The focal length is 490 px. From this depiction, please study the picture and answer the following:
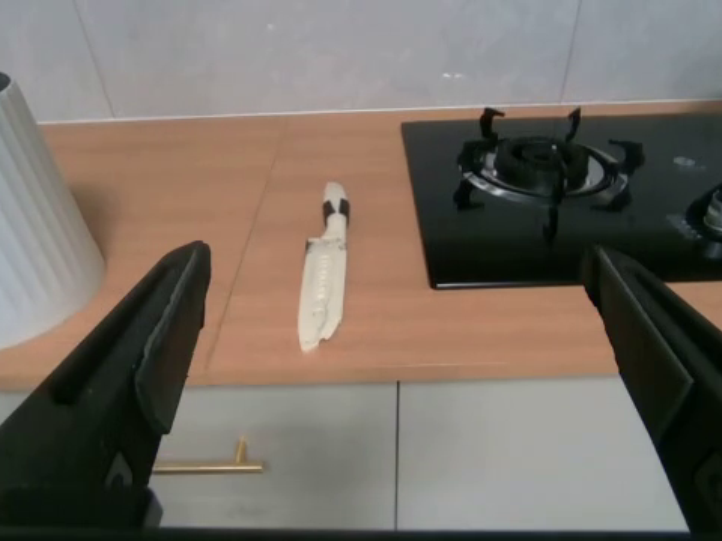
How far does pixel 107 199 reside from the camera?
0.605m

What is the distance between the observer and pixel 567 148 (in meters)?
0.651

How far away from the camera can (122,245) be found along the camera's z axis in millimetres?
528

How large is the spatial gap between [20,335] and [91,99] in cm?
60.6

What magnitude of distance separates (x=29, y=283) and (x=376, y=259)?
31.3 cm

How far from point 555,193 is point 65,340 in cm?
54.0

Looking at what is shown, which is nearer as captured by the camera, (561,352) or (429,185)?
(561,352)

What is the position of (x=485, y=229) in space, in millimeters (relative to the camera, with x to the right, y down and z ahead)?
(136, -46, 540)

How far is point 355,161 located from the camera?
681mm

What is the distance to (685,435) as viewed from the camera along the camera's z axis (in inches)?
3.36

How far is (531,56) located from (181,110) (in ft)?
2.072

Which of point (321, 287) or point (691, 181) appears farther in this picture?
point (691, 181)

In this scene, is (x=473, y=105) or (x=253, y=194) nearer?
(x=253, y=194)

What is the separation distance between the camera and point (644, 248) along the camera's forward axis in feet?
1.677

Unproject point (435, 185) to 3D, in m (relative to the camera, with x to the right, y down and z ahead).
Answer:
(0.093, -0.107, 0.616)

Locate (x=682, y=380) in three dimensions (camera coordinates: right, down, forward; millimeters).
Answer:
(55, 19, 83)

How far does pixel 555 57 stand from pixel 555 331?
628mm

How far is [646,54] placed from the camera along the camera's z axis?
2.824 feet

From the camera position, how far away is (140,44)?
2.686ft

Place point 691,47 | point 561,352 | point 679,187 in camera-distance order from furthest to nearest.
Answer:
point 691,47, point 679,187, point 561,352

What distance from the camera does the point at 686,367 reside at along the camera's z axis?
0.085 metres

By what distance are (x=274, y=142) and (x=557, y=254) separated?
0.441m

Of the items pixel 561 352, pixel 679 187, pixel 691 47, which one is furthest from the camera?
pixel 691 47
